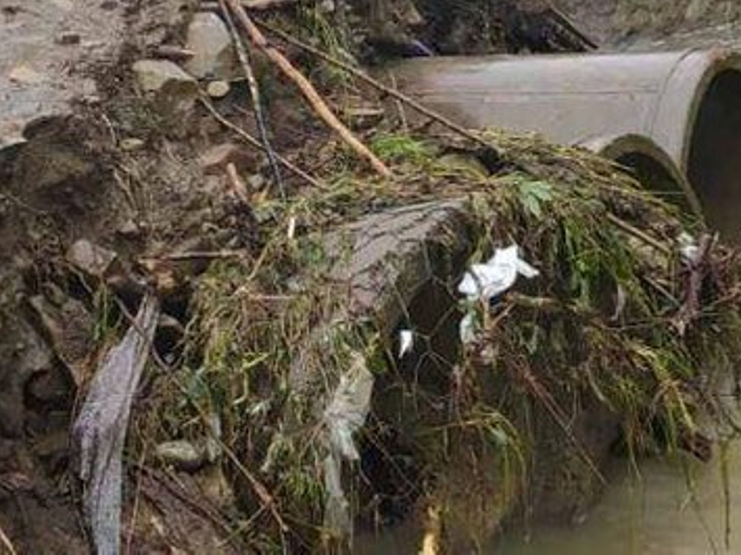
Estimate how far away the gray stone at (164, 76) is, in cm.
467.6
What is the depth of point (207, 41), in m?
4.891
